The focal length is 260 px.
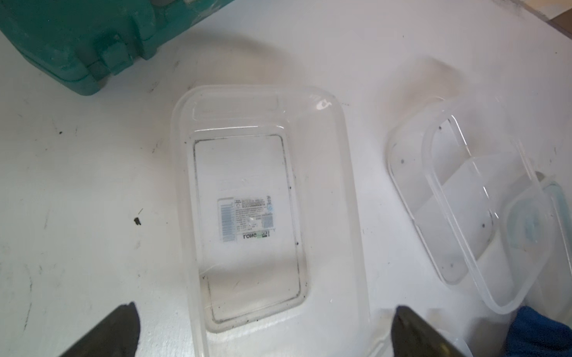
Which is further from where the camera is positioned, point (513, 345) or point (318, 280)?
point (513, 345)

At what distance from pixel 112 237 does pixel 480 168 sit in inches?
16.49

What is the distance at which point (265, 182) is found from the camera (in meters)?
0.228

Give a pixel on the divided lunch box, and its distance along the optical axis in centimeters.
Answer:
(457, 202), 33.5 centimeters

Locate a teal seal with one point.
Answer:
(558, 246)

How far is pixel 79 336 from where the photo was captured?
166mm

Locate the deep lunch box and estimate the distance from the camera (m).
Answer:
(256, 222), 0.223 m

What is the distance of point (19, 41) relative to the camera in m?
0.121

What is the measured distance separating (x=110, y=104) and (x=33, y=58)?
2.06 inches

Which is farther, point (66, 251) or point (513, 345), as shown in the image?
point (513, 345)

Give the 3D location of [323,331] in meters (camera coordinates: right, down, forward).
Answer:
(0.034, 0.133, 0.246)

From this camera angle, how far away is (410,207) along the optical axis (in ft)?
0.989

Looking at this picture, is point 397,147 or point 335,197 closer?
point 335,197

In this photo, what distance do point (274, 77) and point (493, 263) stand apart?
0.357 m

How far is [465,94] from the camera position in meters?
0.355

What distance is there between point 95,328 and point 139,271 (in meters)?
0.120

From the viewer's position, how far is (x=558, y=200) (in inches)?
17.16

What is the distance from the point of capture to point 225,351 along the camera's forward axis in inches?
8.14

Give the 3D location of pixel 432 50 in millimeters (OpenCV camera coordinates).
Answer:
(179, -149, 333)

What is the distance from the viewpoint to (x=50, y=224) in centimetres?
16.1
